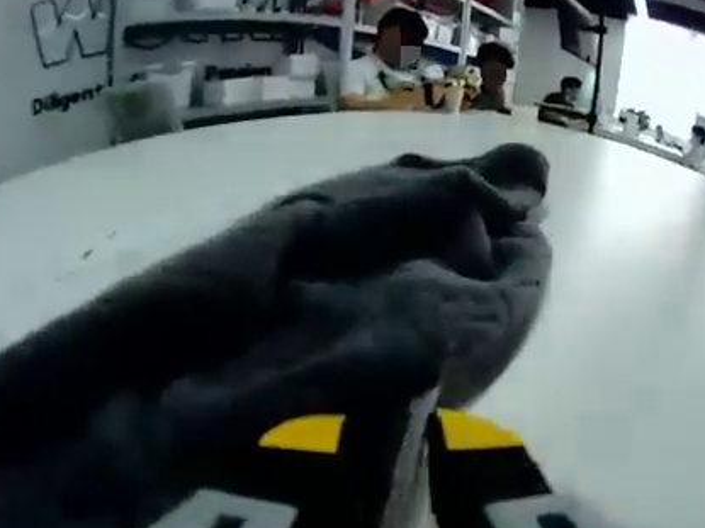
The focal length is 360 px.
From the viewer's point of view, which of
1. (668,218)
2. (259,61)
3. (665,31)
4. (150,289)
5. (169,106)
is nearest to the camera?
(150,289)

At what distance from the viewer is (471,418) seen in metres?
0.099

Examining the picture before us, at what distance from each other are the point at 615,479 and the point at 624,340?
0.339 ft

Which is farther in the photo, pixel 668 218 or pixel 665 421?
pixel 668 218

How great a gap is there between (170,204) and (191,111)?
169.3cm

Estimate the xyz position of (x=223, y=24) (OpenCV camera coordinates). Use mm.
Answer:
(-951, -1596, 1928)

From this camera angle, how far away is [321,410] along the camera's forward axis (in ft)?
0.409

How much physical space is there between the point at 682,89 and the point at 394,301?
5.895 meters

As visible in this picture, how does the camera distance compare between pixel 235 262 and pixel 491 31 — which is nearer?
pixel 235 262

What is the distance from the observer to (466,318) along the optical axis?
0.161 m

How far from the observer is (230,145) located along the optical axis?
0.607 metres

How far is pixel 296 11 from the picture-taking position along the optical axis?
234.5 centimetres

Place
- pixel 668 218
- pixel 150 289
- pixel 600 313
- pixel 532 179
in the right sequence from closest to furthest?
pixel 150 289, pixel 600 313, pixel 532 179, pixel 668 218

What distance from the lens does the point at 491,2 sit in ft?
11.647

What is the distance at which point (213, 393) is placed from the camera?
0.130 m

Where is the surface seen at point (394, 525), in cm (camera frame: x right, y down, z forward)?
(1.0, 8.3, 9.1)

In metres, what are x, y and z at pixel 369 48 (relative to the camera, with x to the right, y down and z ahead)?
(0.097, -2.024, 2.933)

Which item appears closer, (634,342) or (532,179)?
(634,342)

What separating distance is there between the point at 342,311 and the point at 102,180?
1.588 feet

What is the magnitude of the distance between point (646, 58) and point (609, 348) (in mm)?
5862

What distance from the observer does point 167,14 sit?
4.245ft

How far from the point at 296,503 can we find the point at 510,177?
34.6 centimetres

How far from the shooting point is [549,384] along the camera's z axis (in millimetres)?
147
